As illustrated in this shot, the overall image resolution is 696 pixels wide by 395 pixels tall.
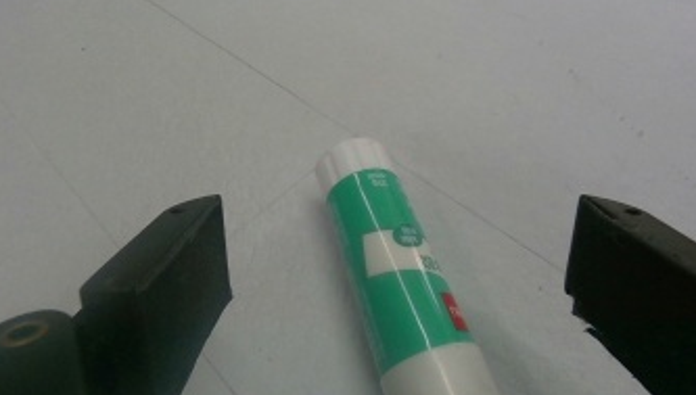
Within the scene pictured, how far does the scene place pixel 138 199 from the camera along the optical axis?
0.566ft

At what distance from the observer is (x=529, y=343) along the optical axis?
5.13 inches

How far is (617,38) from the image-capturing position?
20.5cm

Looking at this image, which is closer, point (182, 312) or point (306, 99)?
point (182, 312)

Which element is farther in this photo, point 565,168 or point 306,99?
point 306,99

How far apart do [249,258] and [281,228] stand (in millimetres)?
15

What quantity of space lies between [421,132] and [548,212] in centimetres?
5.7

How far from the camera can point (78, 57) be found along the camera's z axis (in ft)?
0.756

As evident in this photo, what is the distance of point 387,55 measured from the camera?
0.691 ft

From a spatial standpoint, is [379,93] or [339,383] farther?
[379,93]

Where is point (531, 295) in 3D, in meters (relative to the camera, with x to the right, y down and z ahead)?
(0.057, 0.030, 0.139)

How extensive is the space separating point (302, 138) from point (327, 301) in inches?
2.78

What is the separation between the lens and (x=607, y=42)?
0.667 ft

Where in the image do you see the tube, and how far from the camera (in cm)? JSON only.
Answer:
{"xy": [406, 291], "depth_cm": 11.5}

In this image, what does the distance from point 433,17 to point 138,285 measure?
203mm

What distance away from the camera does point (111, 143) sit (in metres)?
0.192

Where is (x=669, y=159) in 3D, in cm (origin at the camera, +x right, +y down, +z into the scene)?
(11.8, -1.4, 16.4)

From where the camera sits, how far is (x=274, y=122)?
7.51 inches
